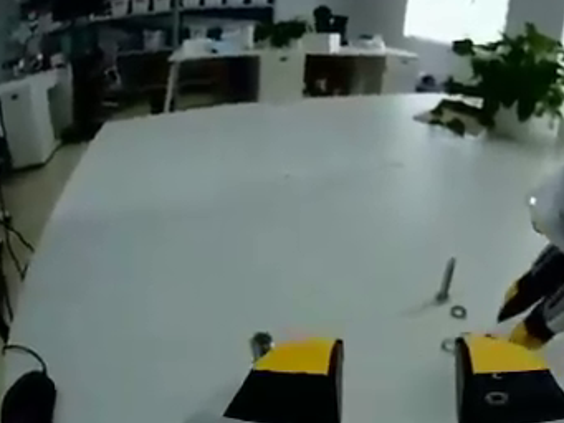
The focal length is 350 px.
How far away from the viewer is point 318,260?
452 mm

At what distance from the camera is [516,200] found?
0.55 m

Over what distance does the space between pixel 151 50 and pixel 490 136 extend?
196.79 inches

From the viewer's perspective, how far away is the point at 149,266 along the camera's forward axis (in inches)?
17.87

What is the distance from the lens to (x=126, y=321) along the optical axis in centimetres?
37.1

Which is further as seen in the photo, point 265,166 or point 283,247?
point 265,166

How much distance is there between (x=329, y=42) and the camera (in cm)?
289.4

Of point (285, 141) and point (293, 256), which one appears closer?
point (293, 256)

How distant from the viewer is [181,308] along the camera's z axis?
39.1 centimetres

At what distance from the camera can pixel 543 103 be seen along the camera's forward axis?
2.372ft

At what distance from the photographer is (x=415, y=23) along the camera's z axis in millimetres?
3545

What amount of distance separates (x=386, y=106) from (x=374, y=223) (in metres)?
0.76

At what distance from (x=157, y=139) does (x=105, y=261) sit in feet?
1.63

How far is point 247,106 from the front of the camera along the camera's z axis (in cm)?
112.5

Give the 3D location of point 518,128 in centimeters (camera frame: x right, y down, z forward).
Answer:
(68.8, -24.9, 84.2)

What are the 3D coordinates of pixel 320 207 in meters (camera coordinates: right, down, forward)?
(0.062, -0.007, 0.567)

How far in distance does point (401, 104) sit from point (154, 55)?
14.900ft

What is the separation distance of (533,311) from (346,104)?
3.274ft

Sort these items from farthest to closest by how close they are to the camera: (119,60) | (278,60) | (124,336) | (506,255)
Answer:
(119,60)
(278,60)
(506,255)
(124,336)

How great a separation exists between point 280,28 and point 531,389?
11.415ft

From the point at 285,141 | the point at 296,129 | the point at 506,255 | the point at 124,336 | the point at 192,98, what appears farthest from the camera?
the point at 192,98

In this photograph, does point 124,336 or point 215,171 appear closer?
point 124,336

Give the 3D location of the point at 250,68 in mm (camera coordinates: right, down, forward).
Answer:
(-376, -1383, 3285)
